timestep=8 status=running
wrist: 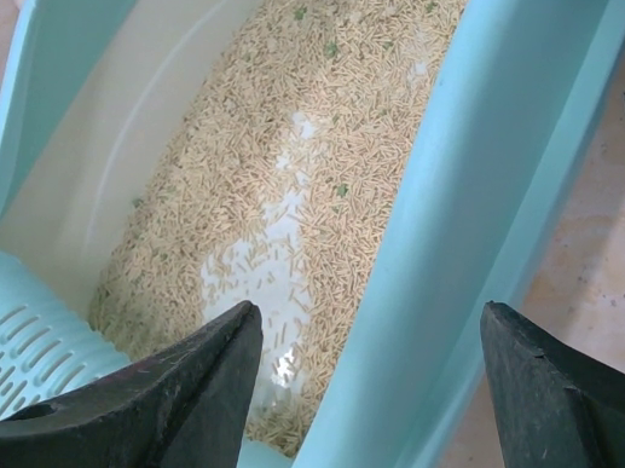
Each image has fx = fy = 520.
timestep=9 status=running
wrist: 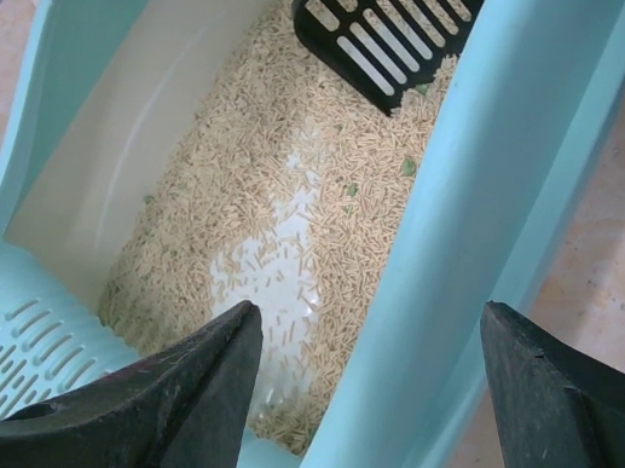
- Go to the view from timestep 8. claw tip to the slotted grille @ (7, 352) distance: 25 centimetres
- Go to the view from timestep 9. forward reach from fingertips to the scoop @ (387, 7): 23 centimetres
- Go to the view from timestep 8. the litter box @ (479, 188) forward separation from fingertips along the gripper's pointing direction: 6 centimetres
